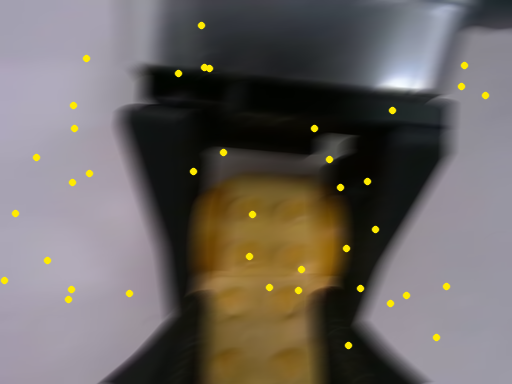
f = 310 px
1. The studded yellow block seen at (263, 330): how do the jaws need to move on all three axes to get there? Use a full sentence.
The end effector reaches the studded yellow block seen at (263, 330) with its fingertips after moving 0 mm left, 0 mm down and 8 mm back.
